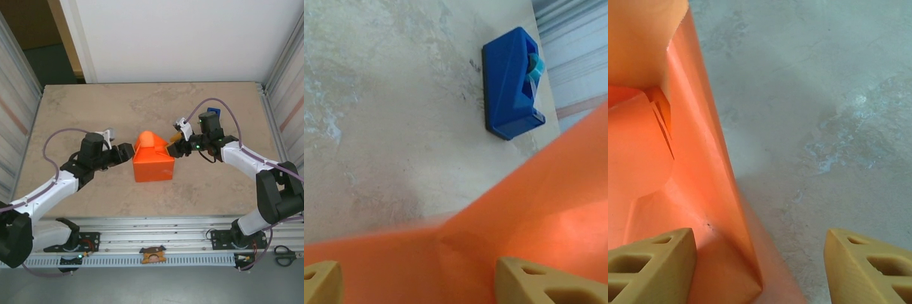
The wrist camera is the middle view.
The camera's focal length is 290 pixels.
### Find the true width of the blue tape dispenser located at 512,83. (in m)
0.084 m.

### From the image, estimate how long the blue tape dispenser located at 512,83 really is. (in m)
0.157 m.

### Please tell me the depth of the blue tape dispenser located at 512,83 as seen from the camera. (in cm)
41.5 cm.

